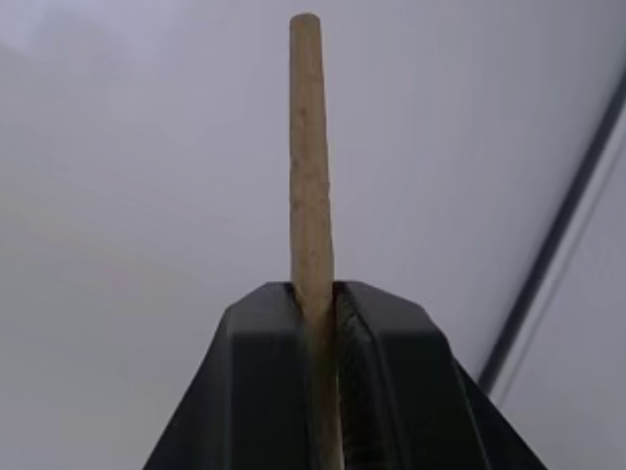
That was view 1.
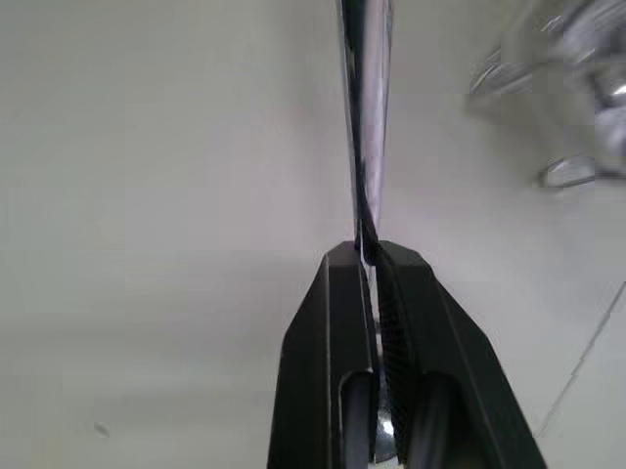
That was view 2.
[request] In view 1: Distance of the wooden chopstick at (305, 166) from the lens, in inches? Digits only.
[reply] 4.3
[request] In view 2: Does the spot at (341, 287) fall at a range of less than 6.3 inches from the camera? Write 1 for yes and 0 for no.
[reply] 1
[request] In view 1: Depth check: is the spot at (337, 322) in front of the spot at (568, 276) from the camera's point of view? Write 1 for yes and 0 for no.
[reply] 1
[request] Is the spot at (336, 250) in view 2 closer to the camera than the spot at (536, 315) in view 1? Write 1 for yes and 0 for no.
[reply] 1
